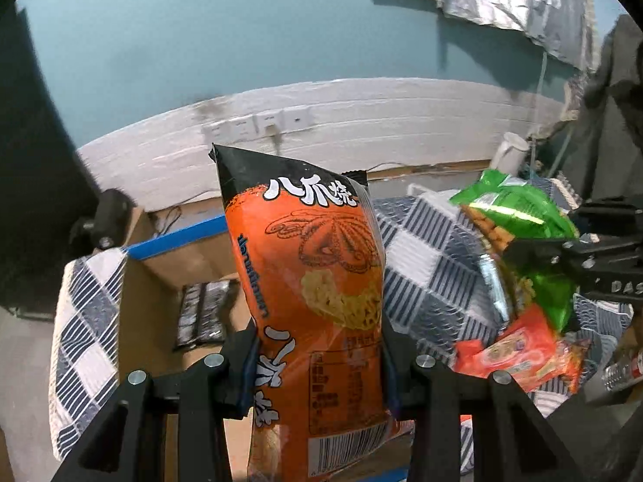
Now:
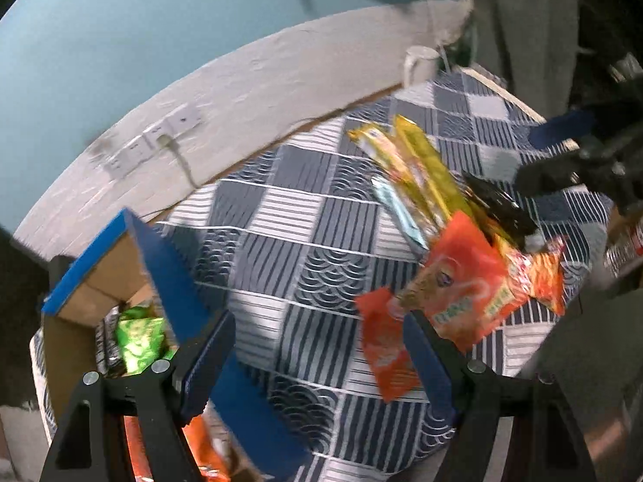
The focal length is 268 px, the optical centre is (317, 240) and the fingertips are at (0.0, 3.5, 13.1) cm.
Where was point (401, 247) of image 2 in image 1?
[486, 313]
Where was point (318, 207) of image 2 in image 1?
[436, 261]
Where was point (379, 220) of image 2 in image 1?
[475, 288]
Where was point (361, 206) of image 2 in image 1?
[465, 272]
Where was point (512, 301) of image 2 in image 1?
[552, 371]
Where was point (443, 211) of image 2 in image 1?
[525, 297]
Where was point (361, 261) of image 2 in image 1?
[459, 315]
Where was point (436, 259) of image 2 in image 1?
[518, 330]
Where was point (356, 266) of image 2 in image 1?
[455, 317]
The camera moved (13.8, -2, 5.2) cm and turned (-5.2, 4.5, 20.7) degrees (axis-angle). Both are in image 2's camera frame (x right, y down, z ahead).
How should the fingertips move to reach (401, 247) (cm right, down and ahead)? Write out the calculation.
Match in image 1: (486, 313)
Lens distortion: too large to triangulate
Depth by eye ≈ 29.0 cm
Right of the camera ≈ 9.5 cm
Down from the camera ≈ 0.7 cm
Offset = (right, down, depth) - fingertips = (9.5, 0.7, 29.0) - (0.0, 3.5, 13.1) = (9.5, -2.8, 15.9) cm
Between the fingers? no
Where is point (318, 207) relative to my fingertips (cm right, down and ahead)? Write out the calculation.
Match in image 1: (436, 261)
Lens distortion: too large to triangulate
Depth by eye ≈ 32.7 cm
Right of the camera = (x - centre x) * depth / focal length = (318 - 317) * 32.7 / 268 = 0.1 cm
Down from the camera = (y - centre y) * depth / focal length = (207 - 240) * 32.7 / 268 = -4.0 cm
Offset = (right, down, depth) - fingertips = (0.1, -4.0, 32.7) - (0.0, 3.5, 13.1) = (0.1, -7.5, 19.6) cm
Between the fingers? no
